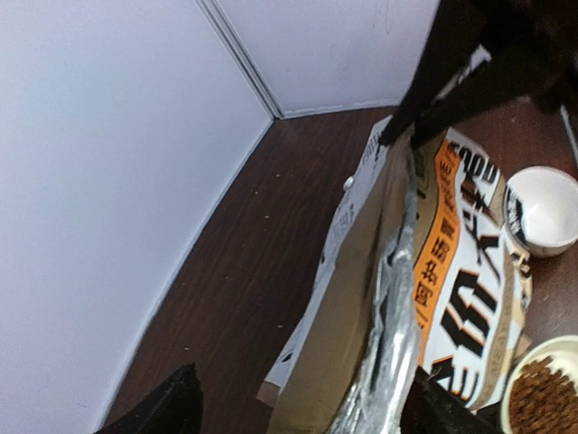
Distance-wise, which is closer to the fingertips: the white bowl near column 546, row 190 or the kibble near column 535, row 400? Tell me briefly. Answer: The kibble is the nearer one.
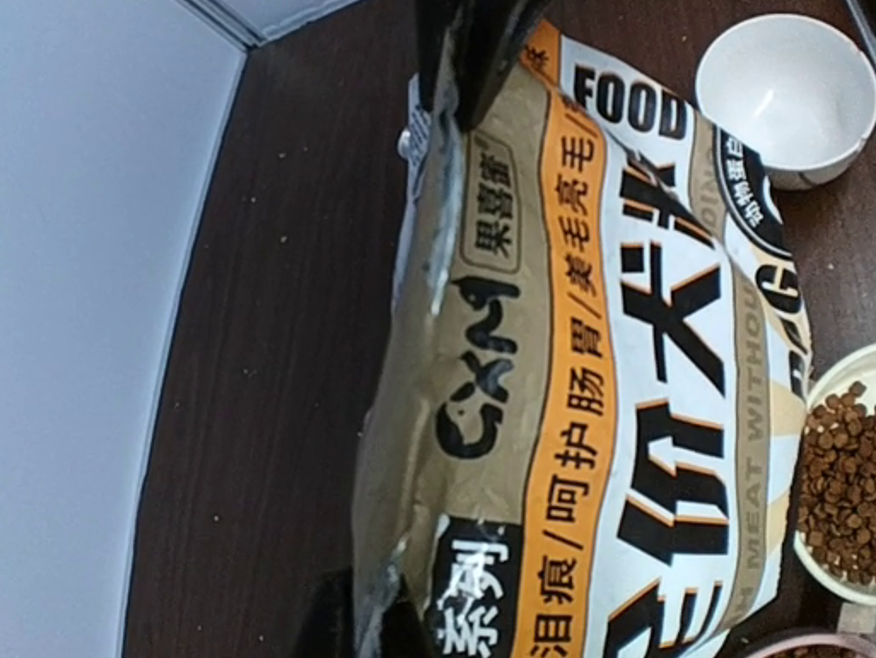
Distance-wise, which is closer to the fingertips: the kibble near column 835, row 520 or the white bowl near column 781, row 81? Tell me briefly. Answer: The kibble is the nearer one.
